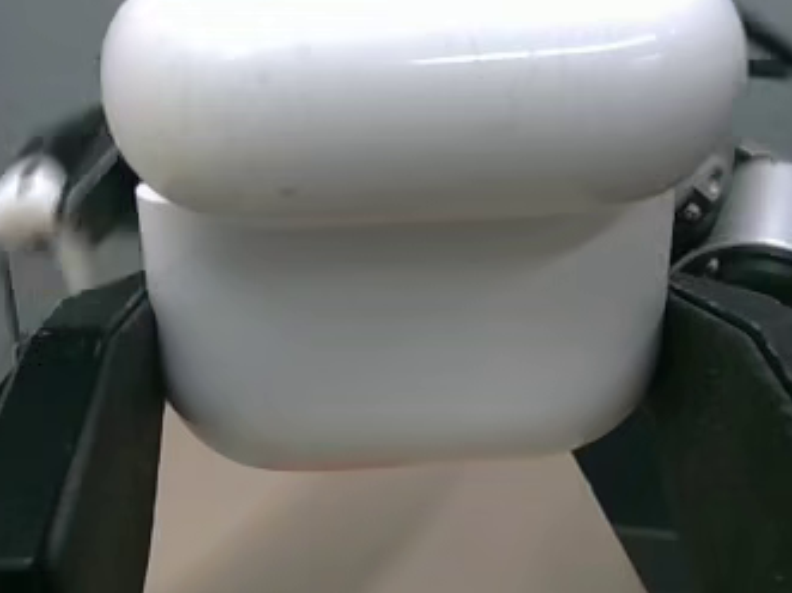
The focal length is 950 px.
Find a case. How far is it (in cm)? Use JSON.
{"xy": [417, 202], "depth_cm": 7.6}
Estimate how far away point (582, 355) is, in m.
0.09
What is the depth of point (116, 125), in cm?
7.8
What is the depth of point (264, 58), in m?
0.07
